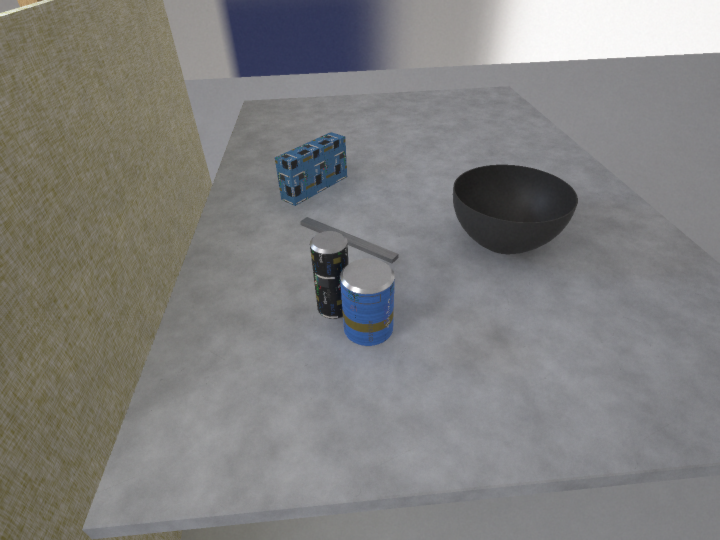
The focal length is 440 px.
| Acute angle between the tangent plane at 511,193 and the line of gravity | 28° |
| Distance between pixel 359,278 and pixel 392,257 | 8.3 in |
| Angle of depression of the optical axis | 39° |
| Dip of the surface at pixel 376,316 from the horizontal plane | 90° |
